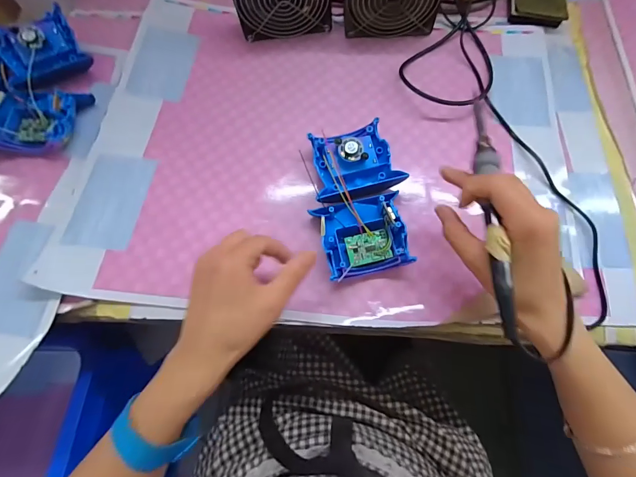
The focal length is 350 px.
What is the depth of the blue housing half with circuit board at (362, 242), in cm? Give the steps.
Edges: (322, 247), (405, 225)
Real size ≈ 8.7 cm
Size in pixels = √((405 − 322)² + (247 − 225)²) = 86 px
Distance = focal length × real size ÷ size in pixels = 350 × 8.7 ÷ 86 = 35.4 cm
